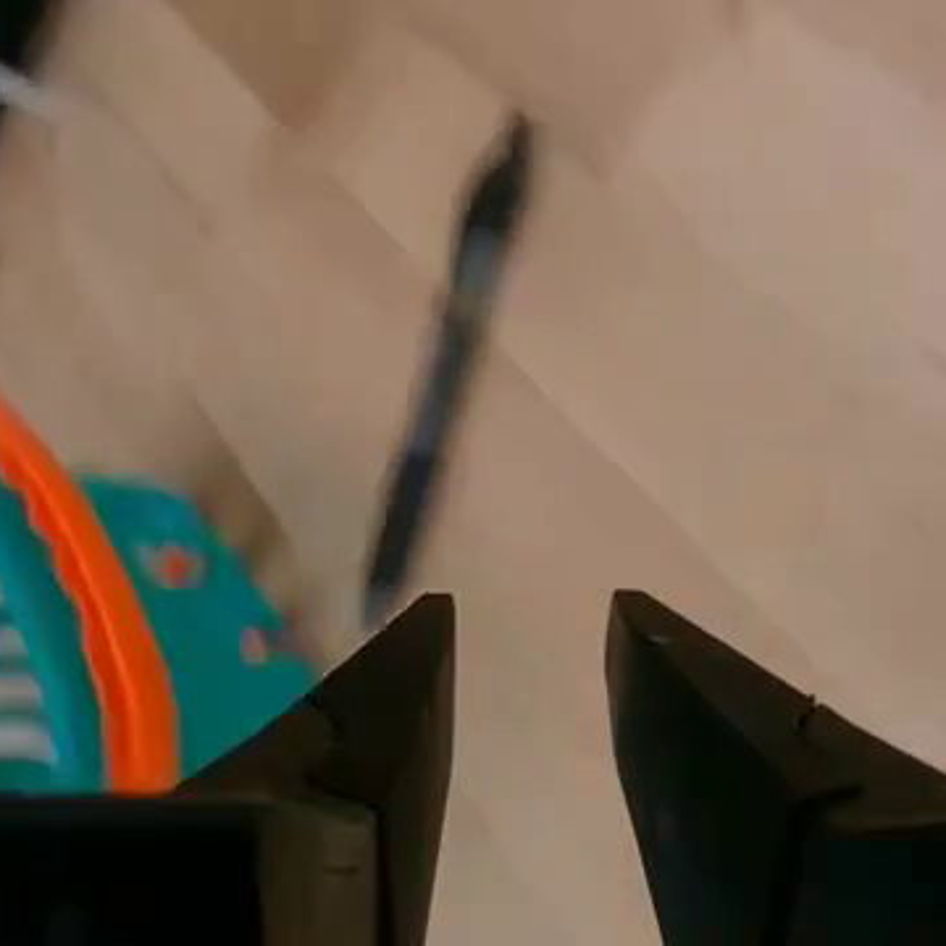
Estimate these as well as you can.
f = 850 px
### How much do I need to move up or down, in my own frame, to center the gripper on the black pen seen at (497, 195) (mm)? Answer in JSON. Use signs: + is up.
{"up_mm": 49}

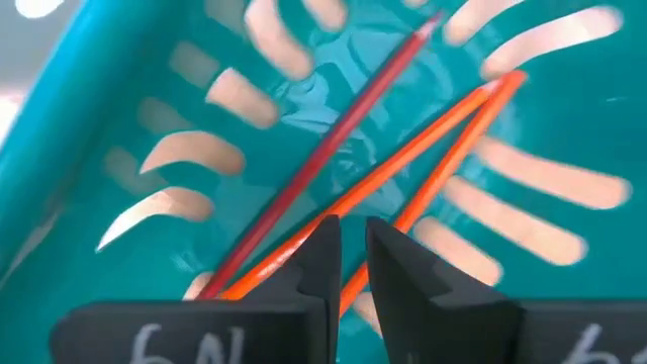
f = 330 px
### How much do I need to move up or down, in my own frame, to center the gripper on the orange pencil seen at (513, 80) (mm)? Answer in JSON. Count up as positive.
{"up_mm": 47}

